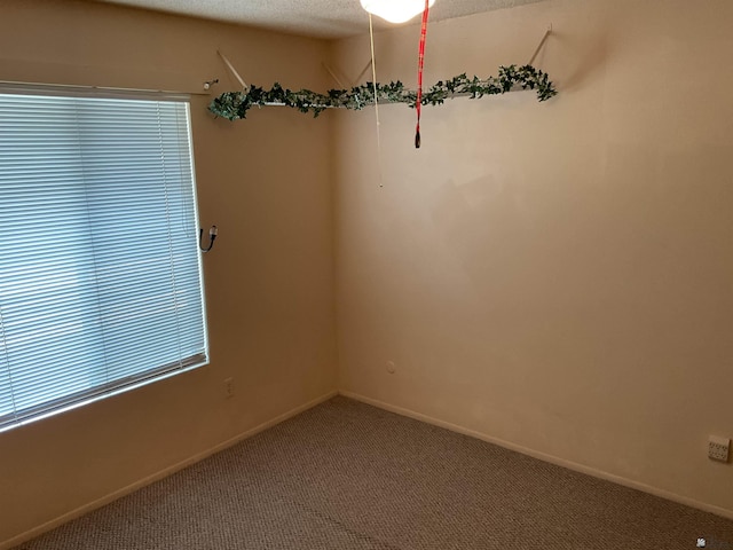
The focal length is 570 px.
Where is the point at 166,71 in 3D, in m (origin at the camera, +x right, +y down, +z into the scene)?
(-0.98, -0.99, 2.79)

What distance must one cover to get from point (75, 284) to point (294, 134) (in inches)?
61.0

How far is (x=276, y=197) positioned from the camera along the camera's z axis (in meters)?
3.44

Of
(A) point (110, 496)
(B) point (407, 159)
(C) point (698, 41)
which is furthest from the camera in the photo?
(B) point (407, 159)

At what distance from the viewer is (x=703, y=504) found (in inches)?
106

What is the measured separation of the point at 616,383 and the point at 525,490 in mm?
707

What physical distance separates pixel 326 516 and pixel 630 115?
7.63 feet

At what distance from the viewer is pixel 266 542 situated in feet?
8.32

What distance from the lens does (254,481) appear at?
3.00 meters

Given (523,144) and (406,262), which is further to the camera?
(406,262)

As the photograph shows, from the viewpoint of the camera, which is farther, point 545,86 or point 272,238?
point 272,238

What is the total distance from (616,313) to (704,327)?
0.38m

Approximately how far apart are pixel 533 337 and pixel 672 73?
1418mm

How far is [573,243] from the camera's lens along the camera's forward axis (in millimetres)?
2854

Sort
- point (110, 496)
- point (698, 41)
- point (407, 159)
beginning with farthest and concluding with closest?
point (407, 159) > point (110, 496) > point (698, 41)

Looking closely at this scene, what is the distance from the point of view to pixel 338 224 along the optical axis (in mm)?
3818

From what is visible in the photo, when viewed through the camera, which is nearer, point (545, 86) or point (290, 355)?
point (545, 86)

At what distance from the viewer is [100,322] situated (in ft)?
8.91

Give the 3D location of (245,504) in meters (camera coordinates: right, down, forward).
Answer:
(-0.59, 1.12, 2.80)

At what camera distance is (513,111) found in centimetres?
293

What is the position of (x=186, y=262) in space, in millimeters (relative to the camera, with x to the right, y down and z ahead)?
(-956, -64, 3033)

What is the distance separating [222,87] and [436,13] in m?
1.19

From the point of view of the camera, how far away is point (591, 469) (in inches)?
118
